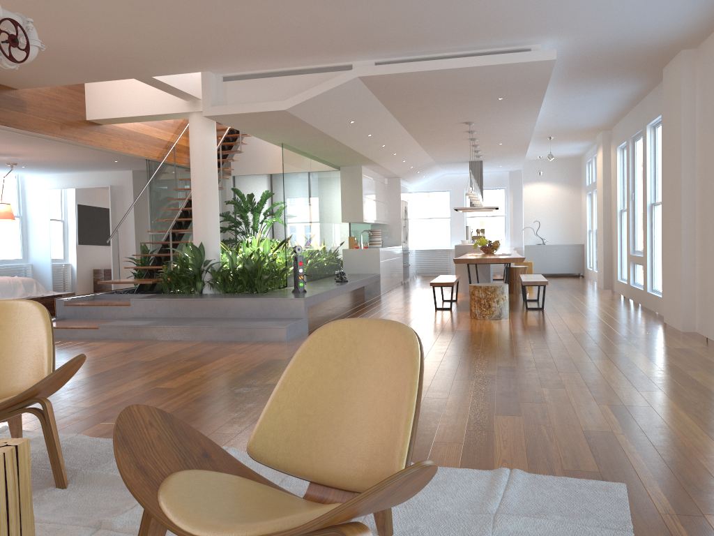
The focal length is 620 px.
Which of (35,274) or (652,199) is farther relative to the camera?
(35,274)

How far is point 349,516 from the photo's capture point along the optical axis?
1.30 m

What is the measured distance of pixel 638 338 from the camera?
571 centimetres

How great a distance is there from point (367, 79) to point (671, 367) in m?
3.67

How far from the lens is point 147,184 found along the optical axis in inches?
354

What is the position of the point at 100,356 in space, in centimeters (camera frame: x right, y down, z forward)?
(-228, 79, 551)

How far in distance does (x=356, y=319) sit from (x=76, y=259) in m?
10.9

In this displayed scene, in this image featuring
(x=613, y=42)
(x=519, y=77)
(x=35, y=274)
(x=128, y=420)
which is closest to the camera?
(x=128, y=420)

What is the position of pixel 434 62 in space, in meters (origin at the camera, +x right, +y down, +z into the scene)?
(0.71, -1.89, 5.70)

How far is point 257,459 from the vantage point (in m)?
1.87

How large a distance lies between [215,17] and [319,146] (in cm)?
379

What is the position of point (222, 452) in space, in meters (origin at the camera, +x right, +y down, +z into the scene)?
(-0.40, 0.55, 1.85)

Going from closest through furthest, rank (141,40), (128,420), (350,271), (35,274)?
1. (128,420)
2. (141,40)
3. (350,271)
4. (35,274)

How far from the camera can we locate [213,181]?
759 centimetres

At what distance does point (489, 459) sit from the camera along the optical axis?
274cm

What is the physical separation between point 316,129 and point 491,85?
2.04 meters

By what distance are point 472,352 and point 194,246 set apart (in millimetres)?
3714

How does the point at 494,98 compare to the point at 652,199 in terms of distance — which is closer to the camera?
the point at 494,98

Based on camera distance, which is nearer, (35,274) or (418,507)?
(418,507)

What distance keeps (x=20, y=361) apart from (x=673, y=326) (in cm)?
590

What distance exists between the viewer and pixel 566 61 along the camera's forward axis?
6176mm

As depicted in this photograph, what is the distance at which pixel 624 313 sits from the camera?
24.7ft

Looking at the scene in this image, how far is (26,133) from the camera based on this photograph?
706 cm
